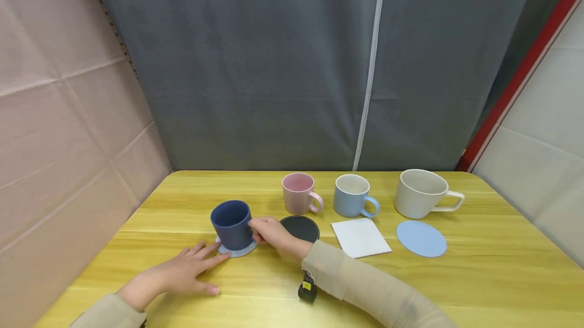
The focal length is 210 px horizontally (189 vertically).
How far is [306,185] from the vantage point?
1.691 ft

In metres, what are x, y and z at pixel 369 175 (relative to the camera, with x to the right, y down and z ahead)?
(0.247, 0.045, 0.685)

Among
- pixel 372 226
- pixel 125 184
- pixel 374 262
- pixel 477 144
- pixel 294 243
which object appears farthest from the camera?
pixel 477 144

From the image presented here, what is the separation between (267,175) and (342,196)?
287mm

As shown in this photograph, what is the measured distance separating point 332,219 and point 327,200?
79mm

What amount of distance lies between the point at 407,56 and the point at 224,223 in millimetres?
599

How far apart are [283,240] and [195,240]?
9.83 inches

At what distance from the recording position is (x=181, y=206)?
1.966ft

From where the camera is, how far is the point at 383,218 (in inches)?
20.68

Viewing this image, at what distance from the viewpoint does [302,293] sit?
0.371 meters

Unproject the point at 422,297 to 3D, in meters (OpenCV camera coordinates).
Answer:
(0.180, 0.209, 0.298)

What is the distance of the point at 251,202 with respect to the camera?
601mm

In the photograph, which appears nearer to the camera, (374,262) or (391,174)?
(374,262)

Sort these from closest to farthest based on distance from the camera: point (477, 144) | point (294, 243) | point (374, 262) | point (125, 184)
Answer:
point (294, 243) < point (374, 262) < point (125, 184) < point (477, 144)

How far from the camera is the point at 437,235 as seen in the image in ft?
1.550

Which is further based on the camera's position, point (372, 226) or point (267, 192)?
point (267, 192)

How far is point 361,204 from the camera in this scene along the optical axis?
1.682ft

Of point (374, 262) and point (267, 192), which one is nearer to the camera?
point (374, 262)

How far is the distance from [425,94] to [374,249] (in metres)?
0.450

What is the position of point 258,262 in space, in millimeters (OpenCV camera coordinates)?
(-73, 231, 446)

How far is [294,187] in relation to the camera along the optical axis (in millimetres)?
517

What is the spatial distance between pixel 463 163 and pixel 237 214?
74.7cm

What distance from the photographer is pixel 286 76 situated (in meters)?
0.548
